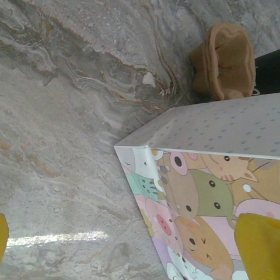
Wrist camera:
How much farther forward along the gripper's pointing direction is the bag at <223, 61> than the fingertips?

0.30 m

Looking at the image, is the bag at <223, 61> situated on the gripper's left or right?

Right

